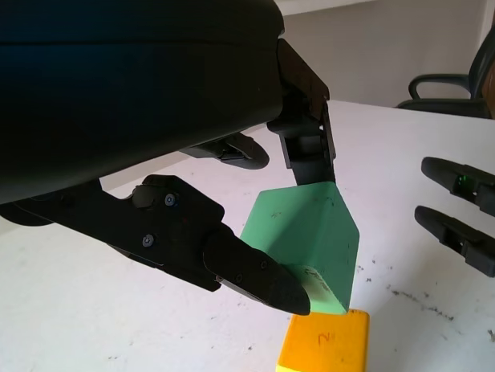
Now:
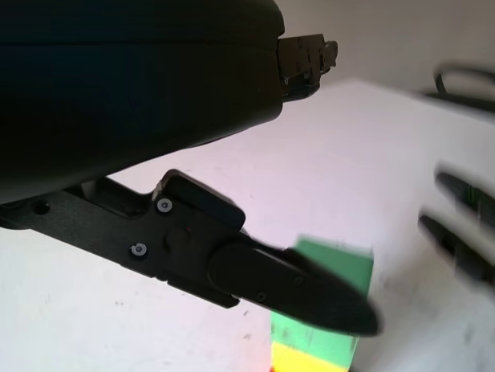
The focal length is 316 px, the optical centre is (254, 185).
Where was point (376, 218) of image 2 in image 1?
[373, 227]
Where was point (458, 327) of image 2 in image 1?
[480, 331]
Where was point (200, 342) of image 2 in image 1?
out of view
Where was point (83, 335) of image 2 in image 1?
out of view
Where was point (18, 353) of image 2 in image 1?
out of view
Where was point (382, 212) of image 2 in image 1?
[378, 221]
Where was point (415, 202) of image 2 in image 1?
[410, 205]
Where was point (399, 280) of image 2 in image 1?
[407, 288]
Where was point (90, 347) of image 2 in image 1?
out of view
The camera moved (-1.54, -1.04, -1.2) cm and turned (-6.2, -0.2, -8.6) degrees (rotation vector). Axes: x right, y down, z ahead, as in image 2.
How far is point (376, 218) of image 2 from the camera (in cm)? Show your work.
Match in image 1: (373, 227)
Lens distortion: small
Corrected for the turn = (373, 227) rotated by (6.2, 0.2, 8.6) degrees = (368, 210)
Shift in x = 368 − 376 = -8 px, too small to triangulate
Depth by eye ≈ 39.8 cm
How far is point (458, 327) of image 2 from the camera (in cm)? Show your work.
Match in image 1: (480, 331)
Lens distortion: small
Corrected for the turn = (480, 331) rotated by (6.2, 0.2, 8.6) degrees = (450, 322)
Shift in x = 450 − 458 = -8 px, too small to triangulate
Depth by eye ≈ 28.3 cm
